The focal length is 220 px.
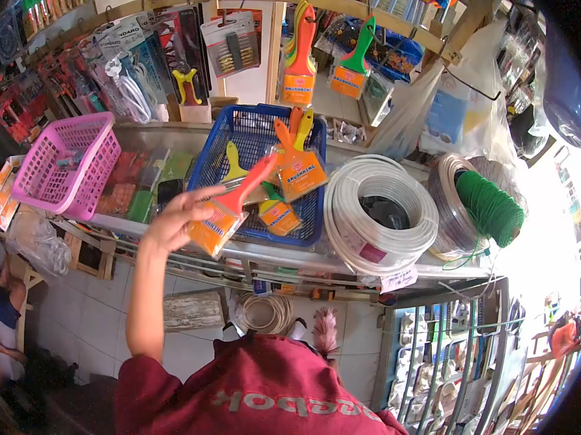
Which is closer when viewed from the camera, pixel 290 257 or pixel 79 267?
pixel 290 257

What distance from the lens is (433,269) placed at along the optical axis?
1.663 ft

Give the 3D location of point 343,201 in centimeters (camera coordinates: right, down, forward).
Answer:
(9.8, -2.9, 40.2)

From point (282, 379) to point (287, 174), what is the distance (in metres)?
0.395

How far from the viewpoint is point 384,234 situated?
357 millimetres

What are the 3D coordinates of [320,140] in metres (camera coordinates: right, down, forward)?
(0.073, -0.181, 0.500)

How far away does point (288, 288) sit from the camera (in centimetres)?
123.9

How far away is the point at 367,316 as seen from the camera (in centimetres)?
148.2

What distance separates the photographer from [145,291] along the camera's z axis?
0.290m

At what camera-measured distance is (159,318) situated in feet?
1.013

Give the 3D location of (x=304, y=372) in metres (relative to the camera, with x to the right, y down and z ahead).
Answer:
(0.031, 0.263, 0.310)

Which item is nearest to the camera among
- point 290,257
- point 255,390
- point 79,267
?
point 255,390

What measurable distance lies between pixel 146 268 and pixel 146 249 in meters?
0.033

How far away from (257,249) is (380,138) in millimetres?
426

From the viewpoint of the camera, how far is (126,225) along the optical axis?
1.556ft

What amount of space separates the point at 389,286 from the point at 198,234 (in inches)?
18.40

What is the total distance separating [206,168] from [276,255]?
24.2cm

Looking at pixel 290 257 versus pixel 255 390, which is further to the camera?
pixel 290 257

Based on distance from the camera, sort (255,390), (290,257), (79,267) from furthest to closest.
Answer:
(79,267), (290,257), (255,390)

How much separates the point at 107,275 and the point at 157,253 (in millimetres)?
1473

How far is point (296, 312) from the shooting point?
4.694 ft

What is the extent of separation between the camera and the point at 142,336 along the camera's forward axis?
0.279m
